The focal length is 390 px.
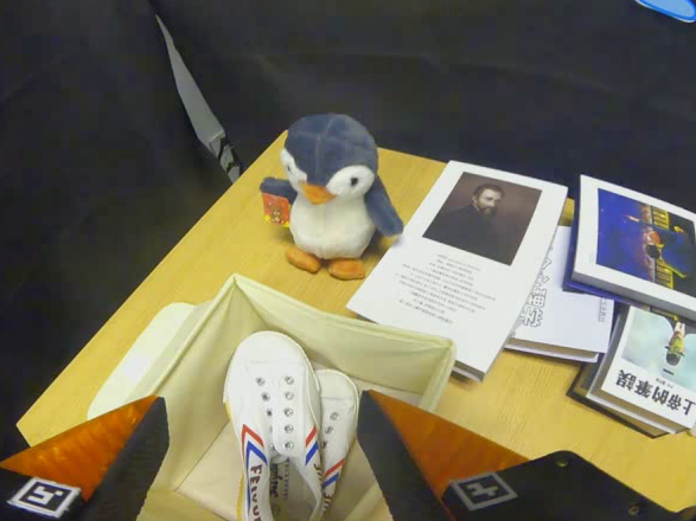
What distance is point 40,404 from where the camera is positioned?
16.62 inches

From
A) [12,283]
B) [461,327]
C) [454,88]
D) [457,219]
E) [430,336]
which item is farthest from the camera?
[12,283]

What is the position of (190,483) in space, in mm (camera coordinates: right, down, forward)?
(-156, 287, 337)

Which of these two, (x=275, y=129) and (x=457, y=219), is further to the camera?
(x=275, y=129)

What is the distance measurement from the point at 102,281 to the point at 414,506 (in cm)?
103.8

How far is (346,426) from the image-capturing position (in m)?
0.348

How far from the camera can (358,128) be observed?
371 millimetres

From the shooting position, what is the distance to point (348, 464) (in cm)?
34.6

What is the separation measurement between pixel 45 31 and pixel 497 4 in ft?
2.748

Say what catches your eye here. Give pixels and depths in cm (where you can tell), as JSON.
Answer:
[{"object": "open storage box", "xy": [251, 316], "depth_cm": 35.6}, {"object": "book", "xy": [658, 375]}, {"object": "upright shoe", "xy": [278, 424]}, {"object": "desk", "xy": [203, 252], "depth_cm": 56.9}]

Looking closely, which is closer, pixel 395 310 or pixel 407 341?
pixel 407 341

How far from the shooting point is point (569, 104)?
1.542ft

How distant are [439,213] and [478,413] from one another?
0.267m

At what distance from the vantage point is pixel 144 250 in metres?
0.964

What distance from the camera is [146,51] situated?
711 mm

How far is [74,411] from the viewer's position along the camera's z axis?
41.4 centimetres

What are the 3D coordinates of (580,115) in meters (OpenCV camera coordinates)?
(0.366, -0.237, 0.473)

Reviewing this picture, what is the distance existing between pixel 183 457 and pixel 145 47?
0.956 metres
